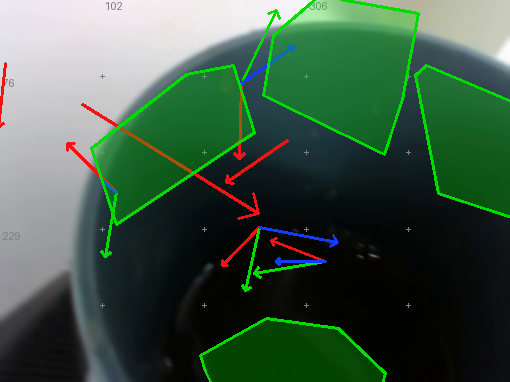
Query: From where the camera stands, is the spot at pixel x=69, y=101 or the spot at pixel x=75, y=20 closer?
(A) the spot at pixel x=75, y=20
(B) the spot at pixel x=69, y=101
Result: B
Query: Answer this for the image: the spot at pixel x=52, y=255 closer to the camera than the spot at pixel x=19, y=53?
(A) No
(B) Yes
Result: B
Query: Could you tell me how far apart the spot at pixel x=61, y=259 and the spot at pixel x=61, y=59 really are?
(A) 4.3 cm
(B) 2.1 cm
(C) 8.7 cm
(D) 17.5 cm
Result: C
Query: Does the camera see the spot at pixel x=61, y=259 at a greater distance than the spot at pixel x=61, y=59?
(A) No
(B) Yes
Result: A
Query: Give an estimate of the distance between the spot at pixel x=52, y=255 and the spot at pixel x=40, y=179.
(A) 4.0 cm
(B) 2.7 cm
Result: B
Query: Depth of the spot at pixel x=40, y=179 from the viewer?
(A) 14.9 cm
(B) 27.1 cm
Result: A
